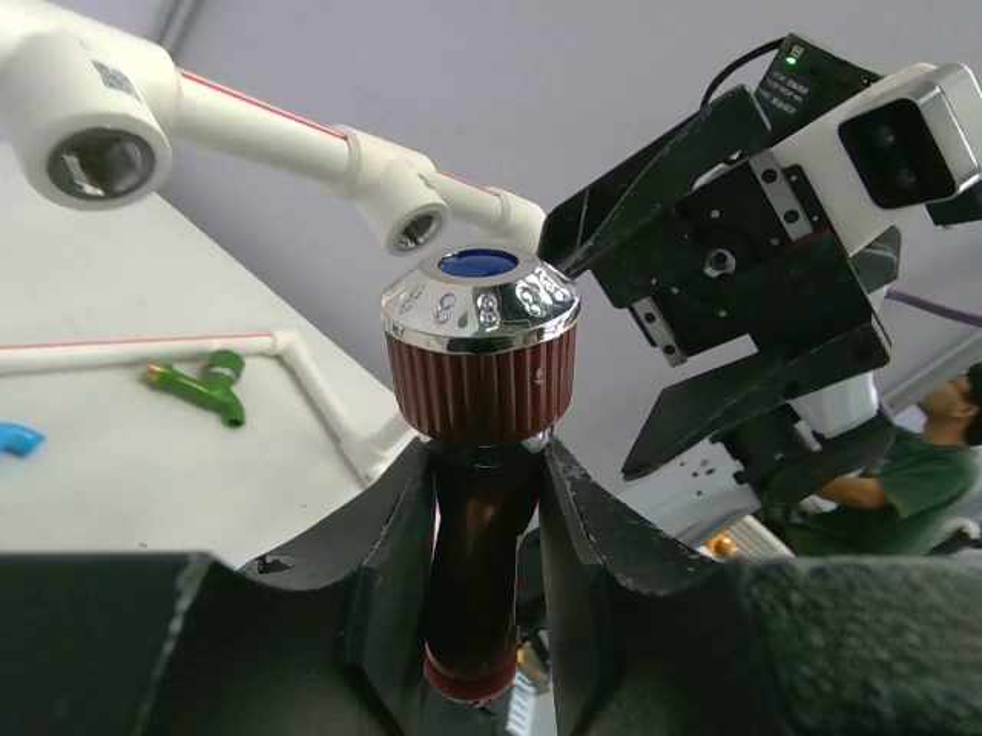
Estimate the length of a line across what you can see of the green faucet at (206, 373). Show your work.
True size ≈ 6.4 cm
Opposite edges: (192, 402), (218, 351)
Apparent size = √((218 - 192)² + (402 - 351)²) = 57 px
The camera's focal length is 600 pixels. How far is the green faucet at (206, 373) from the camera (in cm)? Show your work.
Depth = focal length · true size / apparent size = 600 · 6.4 / 57 = 67.4 cm
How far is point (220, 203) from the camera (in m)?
0.88
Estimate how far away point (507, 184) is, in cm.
79.4
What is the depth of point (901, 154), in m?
0.23
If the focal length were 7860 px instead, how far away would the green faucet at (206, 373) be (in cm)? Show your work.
Depth = focal length · true size / apparent size = 7860 · 6.4 / 57 = 882.5 cm
